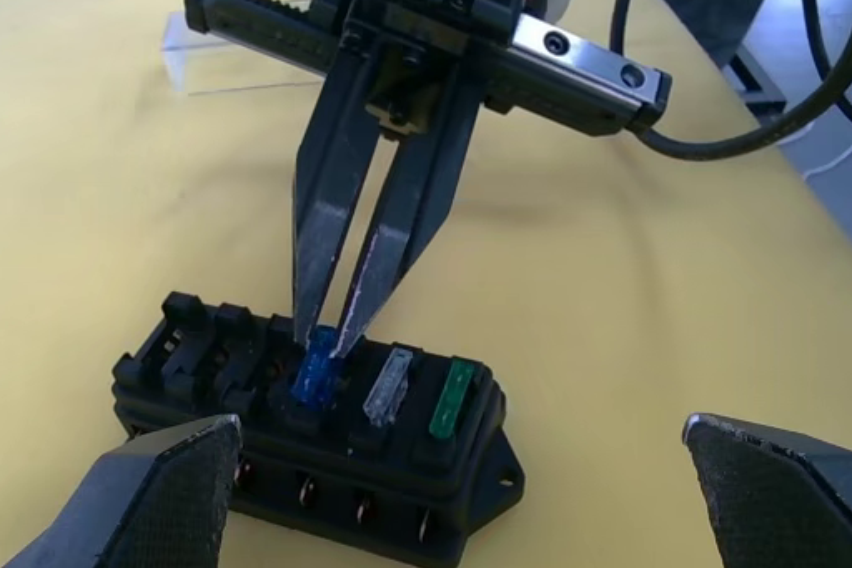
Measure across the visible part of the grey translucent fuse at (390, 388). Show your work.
Physical size ≈ 2.2 cm
Edge pixels: (372, 425), (410, 350)
Apparent size = √((410 - 372)² + (425 - 350)²) = 84 px
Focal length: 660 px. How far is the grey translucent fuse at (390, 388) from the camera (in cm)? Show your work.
Depth = focal length · physical size / apparent size = 660 · 2.2 / 84 = 17.3 cm
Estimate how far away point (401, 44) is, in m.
0.164
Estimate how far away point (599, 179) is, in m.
0.259
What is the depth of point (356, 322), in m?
0.163
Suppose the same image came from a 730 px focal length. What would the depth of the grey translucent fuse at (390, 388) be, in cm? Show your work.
Depth = focal length · physical size / apparent size = 730 · 2.2 / 84 = 19.1 cm
